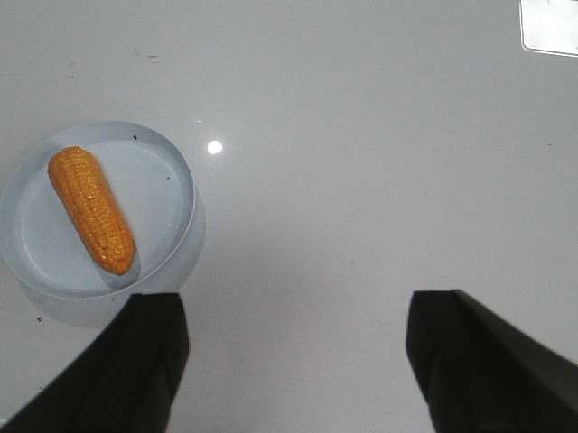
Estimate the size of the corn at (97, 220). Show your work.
Physical size ≈ 13.0 cm
Edges: (63, 150), (124, 273)
Apparent size = √((124 - 63)² + (273 - 150)²) = 137 px
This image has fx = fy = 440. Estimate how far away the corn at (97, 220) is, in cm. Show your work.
Distance = focal length · physical size / apparent size = 440 · 13.0 / 137 = 41.8 cm
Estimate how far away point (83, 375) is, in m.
0.081
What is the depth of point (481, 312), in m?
0.095
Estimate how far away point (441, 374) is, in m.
0.088
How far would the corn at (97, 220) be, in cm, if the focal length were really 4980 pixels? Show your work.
Distance = focal length · physical size / apparent size = 4980 · 13.0 / 137 = 472.6 cm
